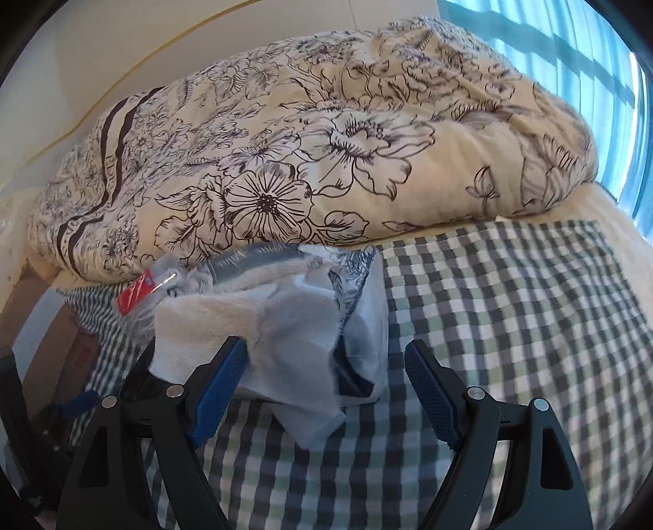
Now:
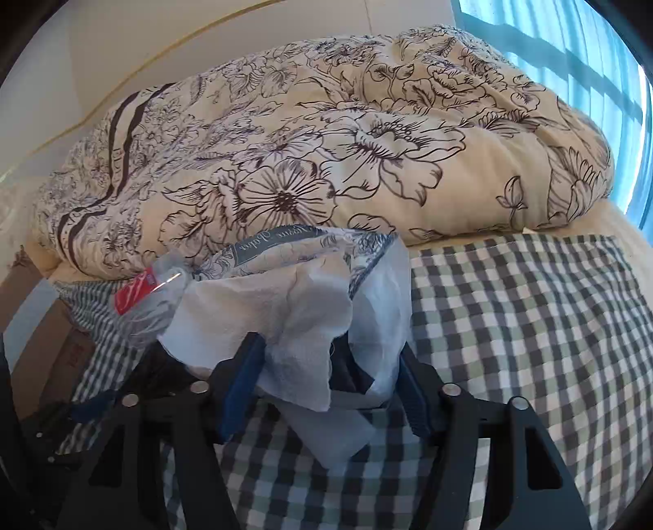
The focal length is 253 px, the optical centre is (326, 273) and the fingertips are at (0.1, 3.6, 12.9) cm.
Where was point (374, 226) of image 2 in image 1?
[349, 221]
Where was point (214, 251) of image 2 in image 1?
[206, 252]
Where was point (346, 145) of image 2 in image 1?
[321, 146]
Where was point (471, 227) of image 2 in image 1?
[444, 217]
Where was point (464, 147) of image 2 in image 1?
[433, 142]
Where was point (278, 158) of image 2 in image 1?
[259, 162]
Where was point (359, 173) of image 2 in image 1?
[333, 173]
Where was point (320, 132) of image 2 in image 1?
[299, 134]
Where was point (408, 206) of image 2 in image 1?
[380, 201]
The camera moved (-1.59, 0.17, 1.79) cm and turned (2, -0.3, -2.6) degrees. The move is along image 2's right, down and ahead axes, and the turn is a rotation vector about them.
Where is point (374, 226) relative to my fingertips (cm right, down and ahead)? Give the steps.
Match in image 1: (349, 221)
Lens distortion: small
With the camera's turn undone = (349, 221) rotated by (-2, 0.3, 2.6) degrees = (352, 231)
Shift in x = 352 − 374 = -22 px
Pixels from centre = 352 − 326 = 26 px
Depth = (focal length × move right − pixels from centre × move ahead) ÷ shift = (253 × (-1.59) − 26 × 1.79) ÷ (-22) = (-402.27 − 46.54) ÷ (-22) = -448.81 ÷ (-22) = 20.4 cm
Right of the camera ≈ 4.0 cm
Down from the camera ≈ -4.0 cm
Offset = (right, down, depth) − fingertips = (4.0, -4.0, 20.4) − (0.1, 3.6, 12.9) = (3.9, -7.6, 7.5) cm
Is that point where the fingertips would close? no
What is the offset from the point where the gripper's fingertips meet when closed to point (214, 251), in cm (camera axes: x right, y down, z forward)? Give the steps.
Match in image 1: (206, 252)
Lens distortion: small
With the camera's turn undone = (206, 252) rotated by (-2, 0.3, 2.6) degrees = (209, 256)
Shift in x = 209 − 214 = -5 px, too small to triangulate
Depth ≈ 23.0 cm
Right of the camera ≈ -11.0 cm
Down from the camera ≈ -2.2 cm
Offset = (right, down, depth) − fingertips = (-11.0, -2.2, 23.0) − (0.1, 3.6, 12.9) = (-11.1, -5.8, 10.1) cm
Is that point where the fingertips would close? no
